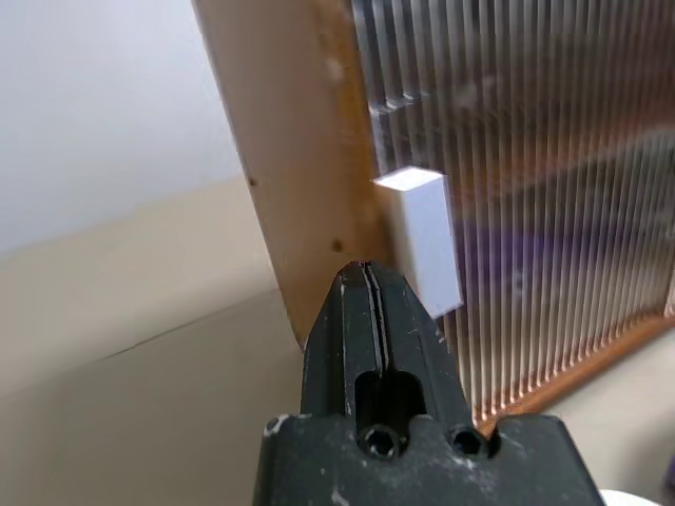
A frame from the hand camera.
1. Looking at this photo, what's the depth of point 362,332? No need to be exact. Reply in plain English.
Roughly 77 mm.
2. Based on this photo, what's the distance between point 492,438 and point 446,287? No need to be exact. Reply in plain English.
It's about 72 mm.
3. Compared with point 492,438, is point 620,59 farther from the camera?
yes
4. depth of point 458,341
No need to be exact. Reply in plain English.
About 187 mm from the camera.
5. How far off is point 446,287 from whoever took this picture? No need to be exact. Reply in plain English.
About 134 mm from the camera.
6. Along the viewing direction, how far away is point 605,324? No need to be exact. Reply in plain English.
It's roughly 247 mm from the lens.
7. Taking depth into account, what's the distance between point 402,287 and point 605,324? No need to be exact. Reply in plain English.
Close to 218 mm.
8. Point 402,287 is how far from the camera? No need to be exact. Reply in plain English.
Close to 90 mm.
